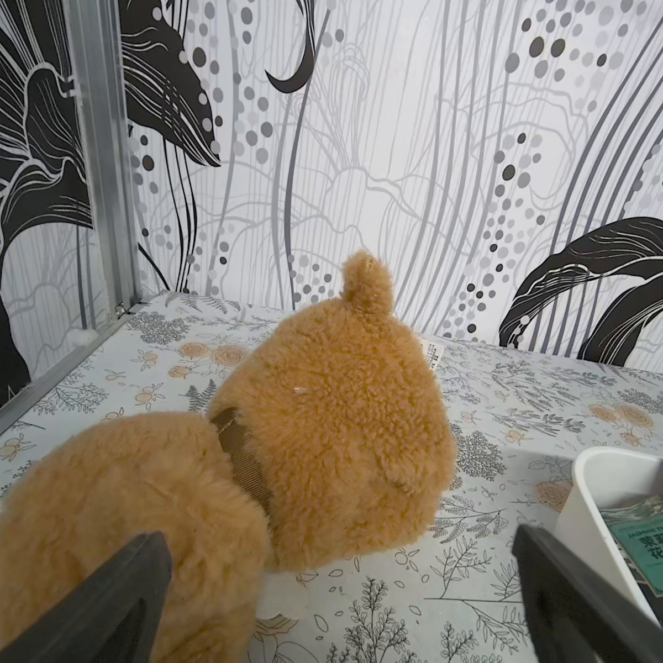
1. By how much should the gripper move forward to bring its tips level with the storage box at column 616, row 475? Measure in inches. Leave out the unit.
5.4
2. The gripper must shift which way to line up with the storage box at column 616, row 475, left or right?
right
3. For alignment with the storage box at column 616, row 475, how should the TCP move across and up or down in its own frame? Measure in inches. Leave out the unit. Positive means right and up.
[8.1, -4.8]
